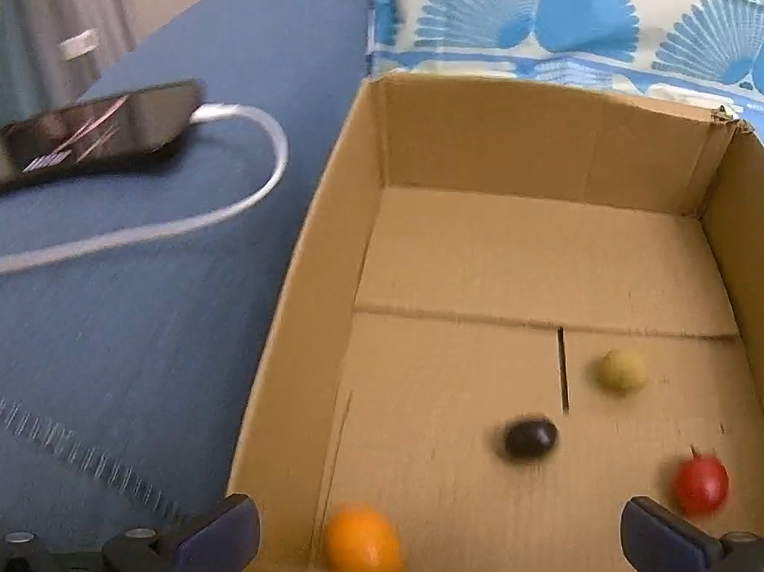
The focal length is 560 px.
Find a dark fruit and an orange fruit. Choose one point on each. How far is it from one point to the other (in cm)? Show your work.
Dark fruit: at (531, 440), depth ~ 28.6 cm
Orange fruit: at (362, 544), depth ~ 23.5 cm
Gap in the image plane ~ 9.0 cm
Depth gap = 28.6 - 23.5 = 5.1 cm
Distance = sqrt(gap in the image plane**2 + depth gap**2) = sqrt(9.0**2 + 5.1**2) = 10.3 cm
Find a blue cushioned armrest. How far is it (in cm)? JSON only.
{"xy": [86, 331], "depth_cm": 19.6}
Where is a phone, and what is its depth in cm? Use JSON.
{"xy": [78, 137], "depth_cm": 23.9}
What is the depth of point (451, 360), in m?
0.337
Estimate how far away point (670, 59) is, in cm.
57.7
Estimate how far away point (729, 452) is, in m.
0.299
